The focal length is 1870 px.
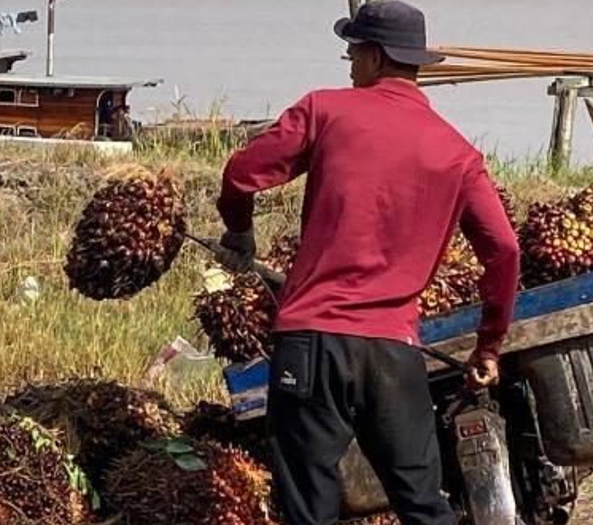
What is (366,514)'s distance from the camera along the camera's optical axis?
6.15 meters

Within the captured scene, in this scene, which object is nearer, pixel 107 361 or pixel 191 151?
pixel 107 361

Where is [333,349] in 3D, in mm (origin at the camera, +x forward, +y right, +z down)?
(5657, 110, 261)

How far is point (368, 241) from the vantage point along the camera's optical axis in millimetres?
5707

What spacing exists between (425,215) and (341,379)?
57 centimetres

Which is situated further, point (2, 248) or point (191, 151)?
point (191, 151)

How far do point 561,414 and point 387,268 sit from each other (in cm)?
90

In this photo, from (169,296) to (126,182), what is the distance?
19.8ft

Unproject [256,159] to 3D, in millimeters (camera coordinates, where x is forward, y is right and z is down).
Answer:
(5724, -122, -314)

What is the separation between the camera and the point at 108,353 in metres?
10.5

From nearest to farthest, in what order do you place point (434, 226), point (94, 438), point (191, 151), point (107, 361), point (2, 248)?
1. point (434, 226)
2. point (94, 438)
3. point (107, 361)
4. point (2, 248)
5. point (191, 151)

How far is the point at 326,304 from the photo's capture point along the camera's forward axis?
5685 millimetres

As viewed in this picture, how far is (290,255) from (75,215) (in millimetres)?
7374

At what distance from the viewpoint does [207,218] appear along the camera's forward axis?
559 inches

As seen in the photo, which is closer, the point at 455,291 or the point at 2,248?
the point at 455,291

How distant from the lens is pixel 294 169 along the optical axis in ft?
19.0

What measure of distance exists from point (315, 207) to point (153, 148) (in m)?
10.7

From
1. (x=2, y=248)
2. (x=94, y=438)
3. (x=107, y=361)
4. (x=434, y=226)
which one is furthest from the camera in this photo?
(x=2, y=248)

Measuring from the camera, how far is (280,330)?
5.75 meters

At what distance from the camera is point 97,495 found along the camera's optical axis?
6.62m

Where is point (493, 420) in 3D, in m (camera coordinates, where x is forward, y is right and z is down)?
(6.20, 0.65, 0.52)

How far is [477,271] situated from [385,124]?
5.38 ft

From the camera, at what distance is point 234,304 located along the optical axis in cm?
693
